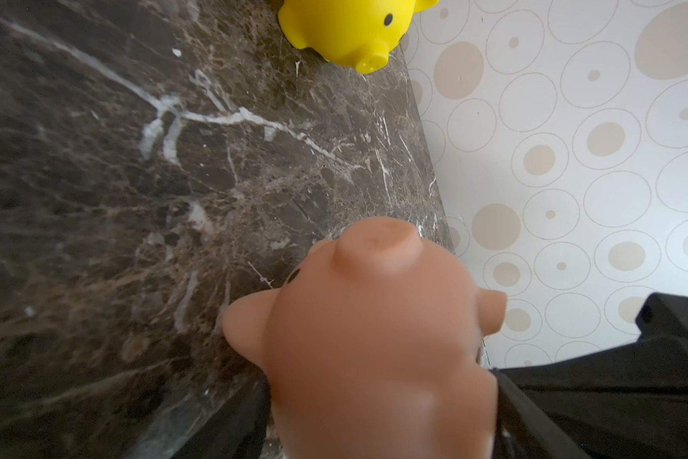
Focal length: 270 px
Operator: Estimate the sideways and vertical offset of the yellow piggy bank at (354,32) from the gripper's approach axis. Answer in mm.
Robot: Left 15 mm and up 125 mm.
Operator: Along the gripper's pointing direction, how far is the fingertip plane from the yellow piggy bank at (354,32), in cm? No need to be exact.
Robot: Approx. 17 cm.
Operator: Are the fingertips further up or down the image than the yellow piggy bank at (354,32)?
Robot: Down.
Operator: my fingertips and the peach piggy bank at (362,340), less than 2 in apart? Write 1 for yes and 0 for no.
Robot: 1
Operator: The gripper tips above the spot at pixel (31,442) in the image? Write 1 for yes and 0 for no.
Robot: 1.
